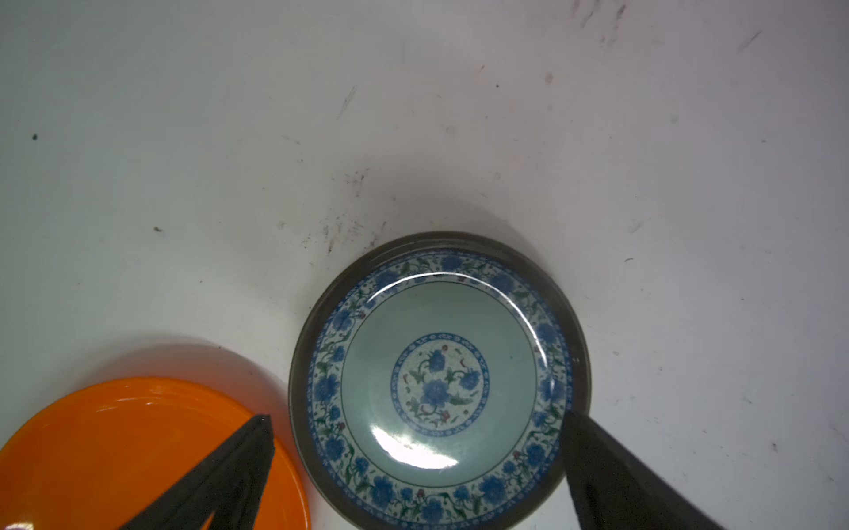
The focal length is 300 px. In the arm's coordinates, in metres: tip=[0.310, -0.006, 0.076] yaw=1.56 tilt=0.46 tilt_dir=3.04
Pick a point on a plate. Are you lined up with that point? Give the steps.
Plate: pixel (440, 369)
Where the gripper would land: (409, 361)
Gap right in the image ≈ 0.017 m
Gap up in the image ≈ -0.005 m
Image right, in the arm's axes = (cos(yaw), sin(yaw)) = (cos(1.56), sin(1.56)) = (0.011, 1.000)
Image up, in the arm's axes = (-sin(yaw), cos(yaw)) = (-1.000, 0.011)
Move = gap right × image right + gap up × image up = 0.017 × (0.011, 1.000) + (-0.005) × (-1.000, 0.011) = (0.005, 0.017) m
Target = tip + move = (0.310, -0.006) + (0.005, 0.017) = (0.315, 0.011) m
Distance to move = √(0.005² + 0.017²) = 0.018 m
Lined up (within 0.02 m)? 0.018 < 0.02, so yes
